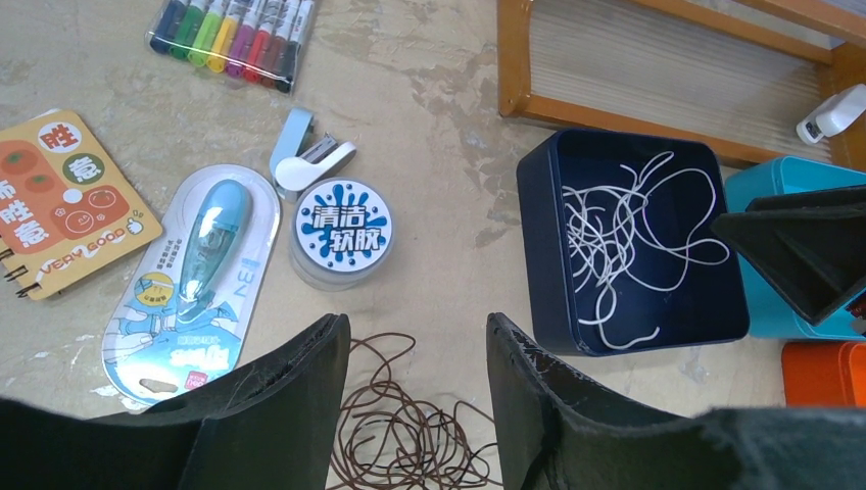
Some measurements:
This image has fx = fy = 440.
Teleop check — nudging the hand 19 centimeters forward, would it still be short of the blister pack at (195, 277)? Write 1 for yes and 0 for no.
0
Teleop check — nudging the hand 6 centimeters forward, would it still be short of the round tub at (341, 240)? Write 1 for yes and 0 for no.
1
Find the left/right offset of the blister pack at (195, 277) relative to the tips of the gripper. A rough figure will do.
15 centimeters left.
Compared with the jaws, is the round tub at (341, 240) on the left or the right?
Left.
